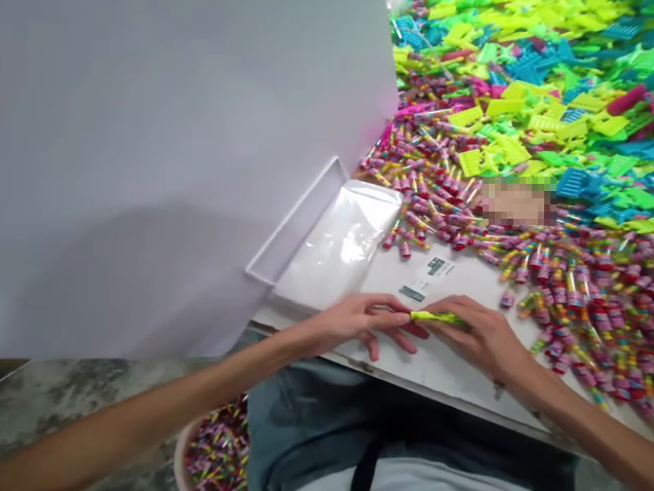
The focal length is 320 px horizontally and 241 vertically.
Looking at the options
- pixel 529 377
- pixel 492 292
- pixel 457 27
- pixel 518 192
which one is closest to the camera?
pixel 529 377

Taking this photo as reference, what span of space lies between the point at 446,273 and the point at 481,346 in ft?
0.443

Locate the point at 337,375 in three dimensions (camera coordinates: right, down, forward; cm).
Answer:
(1.8, 25.3, 47.7)

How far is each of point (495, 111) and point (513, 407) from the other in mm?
536

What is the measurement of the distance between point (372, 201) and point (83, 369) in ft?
3.822

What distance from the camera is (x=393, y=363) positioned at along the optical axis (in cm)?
38.2

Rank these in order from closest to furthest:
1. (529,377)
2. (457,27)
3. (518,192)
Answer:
(529,377) → (518,192) → (457,27)

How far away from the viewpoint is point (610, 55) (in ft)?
1.647

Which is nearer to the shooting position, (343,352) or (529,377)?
(529,377)

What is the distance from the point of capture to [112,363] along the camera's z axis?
3.573 ft

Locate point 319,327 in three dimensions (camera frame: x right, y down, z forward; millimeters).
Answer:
(-6, 111, 335)

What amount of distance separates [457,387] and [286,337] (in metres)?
0.207

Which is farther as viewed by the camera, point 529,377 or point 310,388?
point 310,388

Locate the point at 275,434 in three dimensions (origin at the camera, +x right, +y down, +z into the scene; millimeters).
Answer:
(-63, 322, 429)

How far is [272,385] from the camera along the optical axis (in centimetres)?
47.3

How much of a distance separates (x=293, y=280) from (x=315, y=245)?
0.067m

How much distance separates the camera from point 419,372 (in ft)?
1.214

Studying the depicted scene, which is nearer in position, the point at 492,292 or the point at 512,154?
the point at 492,292

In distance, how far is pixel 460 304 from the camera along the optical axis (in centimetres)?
34.4

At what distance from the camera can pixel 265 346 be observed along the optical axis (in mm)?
315

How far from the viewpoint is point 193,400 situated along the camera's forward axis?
11.13 inches

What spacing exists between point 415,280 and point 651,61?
58.0 centimetres

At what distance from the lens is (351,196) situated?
1.553ft
